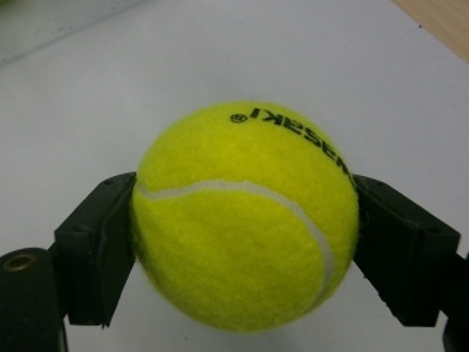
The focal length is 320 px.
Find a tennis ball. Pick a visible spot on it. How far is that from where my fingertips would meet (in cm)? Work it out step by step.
Where the fingertips would meet: pixel (238, 194), depth ~ 11.2 cm
Tennis ball: pixel (245, 203), depth ~ 6.9 cm
Ahead = object depth - fingertip depth = 6.9 - 11.2 = -4.3 cm
Right of the fingertips ~ -0.2 cm
Down from the fingertips ~ -0.1 cm
Total distance = sqrt(ahead**2 + right**2 + down**2) = sqrt((-4.3)**2 + (-0.2)**2 + (-0.1)**2) = 4.3 cm
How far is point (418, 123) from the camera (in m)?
0.205
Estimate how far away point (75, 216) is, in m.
0.072
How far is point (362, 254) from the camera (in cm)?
8.8
